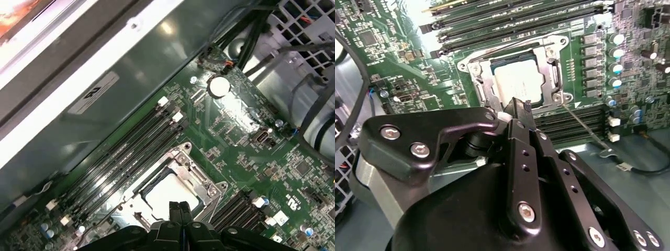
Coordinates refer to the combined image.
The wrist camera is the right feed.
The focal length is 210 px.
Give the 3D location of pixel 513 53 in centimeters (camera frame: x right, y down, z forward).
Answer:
(1.0, -6.2, 18.2)

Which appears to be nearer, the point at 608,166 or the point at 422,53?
the point at 422,53

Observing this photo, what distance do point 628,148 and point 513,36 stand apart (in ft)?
0.546

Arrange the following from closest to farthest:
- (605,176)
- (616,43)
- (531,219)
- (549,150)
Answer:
(531,219), (549,150), (616,43), (605,176)

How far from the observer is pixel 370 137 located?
2.62 inches

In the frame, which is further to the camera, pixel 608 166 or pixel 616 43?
pixel 608 166

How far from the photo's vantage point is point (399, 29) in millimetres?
179

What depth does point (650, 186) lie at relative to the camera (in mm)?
179

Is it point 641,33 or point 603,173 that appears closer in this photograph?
point 641,33

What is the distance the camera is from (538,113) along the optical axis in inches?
8.69

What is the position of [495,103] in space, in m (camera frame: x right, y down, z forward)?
(-0.006, -0.021, 0.207)

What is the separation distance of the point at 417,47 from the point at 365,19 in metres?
0.047

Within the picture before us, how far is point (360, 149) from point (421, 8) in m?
0.147

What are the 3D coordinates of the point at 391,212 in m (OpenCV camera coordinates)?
(-0.035, 0.028, 0.065)

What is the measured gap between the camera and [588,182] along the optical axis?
102mm

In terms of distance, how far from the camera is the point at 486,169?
83 mm

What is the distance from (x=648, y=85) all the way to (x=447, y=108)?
0.670ft

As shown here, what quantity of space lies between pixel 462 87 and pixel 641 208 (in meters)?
0.189

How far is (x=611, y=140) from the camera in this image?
21.7 cm

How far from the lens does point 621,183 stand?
18.9cm

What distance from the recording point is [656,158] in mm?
199

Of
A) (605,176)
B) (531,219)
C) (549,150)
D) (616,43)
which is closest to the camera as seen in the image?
(531,219)

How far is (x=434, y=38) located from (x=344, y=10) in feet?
0.251
